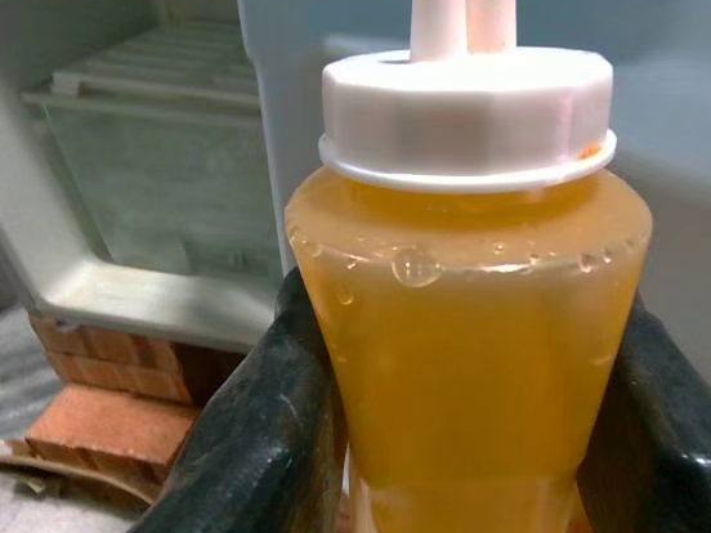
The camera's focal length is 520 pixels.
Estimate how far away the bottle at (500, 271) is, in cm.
6.3
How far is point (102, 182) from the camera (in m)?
0.589
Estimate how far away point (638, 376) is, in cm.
6.2
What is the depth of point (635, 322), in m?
0.070
